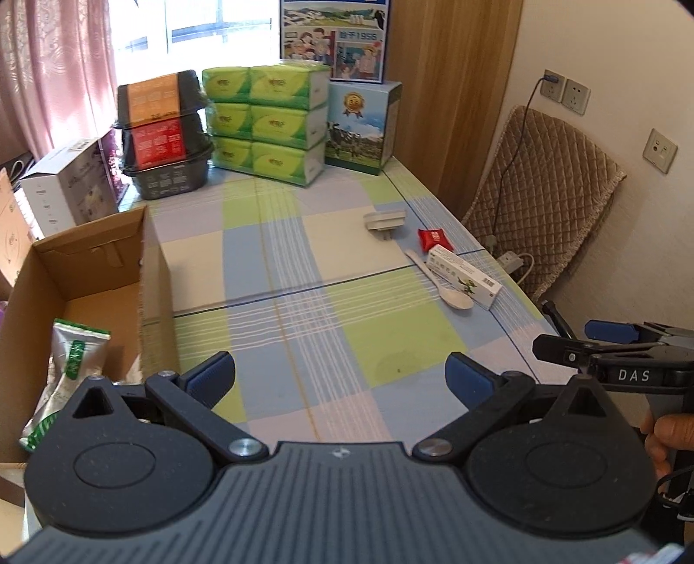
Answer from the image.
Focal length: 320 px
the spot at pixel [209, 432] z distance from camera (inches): 2.5
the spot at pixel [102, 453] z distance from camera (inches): 1.8
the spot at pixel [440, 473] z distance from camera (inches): 2.0
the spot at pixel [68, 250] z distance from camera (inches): 13.7
